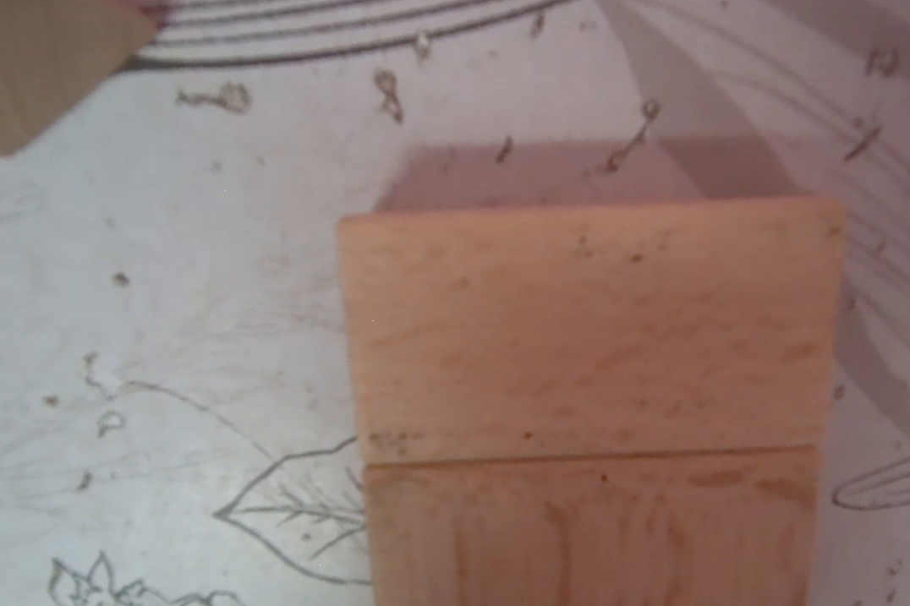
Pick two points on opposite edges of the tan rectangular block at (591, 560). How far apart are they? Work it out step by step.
Physical span ≈ 5.9 cm
Opposite edges: (372, 569), (810, 552)
Span in pixels = √((810 − 372)² + (569 − 552)²) = 438 px
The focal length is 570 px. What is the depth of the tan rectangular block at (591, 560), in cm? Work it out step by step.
Depth = focal length × physical span / span in pixels = 570 × 5.9 / 438 = 7.7 cm
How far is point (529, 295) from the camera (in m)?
0.07
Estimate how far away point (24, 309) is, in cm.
8.2
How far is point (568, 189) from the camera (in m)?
0.08
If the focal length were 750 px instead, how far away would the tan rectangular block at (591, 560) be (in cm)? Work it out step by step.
Depth = focal length × physical span / span in pixels = 750 × 5.9 / 438 = 10.1 cm
